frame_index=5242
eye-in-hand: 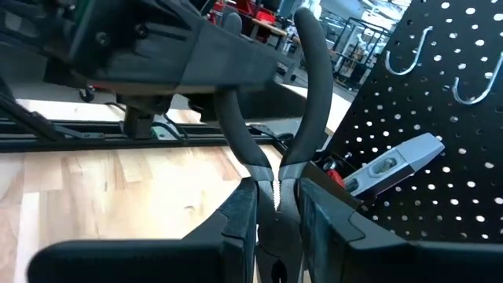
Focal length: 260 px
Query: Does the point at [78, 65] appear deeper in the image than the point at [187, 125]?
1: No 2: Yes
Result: 1
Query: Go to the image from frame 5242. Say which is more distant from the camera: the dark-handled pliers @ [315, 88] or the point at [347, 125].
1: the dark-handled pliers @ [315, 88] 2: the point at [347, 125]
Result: 2
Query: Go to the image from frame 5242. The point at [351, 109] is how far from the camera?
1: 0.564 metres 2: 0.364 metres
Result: 2
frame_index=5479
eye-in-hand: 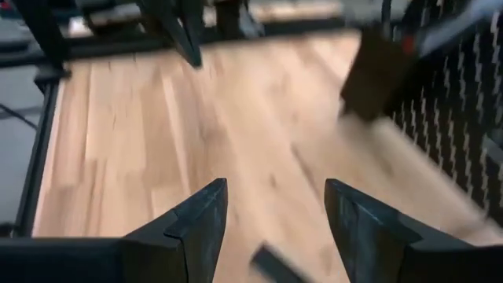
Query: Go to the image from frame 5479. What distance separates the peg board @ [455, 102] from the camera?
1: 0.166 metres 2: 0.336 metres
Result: 2
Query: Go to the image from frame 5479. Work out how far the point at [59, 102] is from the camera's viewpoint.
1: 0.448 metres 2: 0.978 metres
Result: 1
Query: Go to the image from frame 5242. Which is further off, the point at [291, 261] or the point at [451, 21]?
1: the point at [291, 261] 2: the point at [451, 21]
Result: 2
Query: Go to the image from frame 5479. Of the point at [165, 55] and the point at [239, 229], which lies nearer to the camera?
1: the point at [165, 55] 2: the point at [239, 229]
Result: 2
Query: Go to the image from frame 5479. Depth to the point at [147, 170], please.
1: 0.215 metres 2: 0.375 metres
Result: 2
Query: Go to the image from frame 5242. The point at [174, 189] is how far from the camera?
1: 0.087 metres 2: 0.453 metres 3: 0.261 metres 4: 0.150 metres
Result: 2
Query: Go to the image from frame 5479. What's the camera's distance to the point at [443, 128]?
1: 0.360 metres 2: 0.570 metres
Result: 1
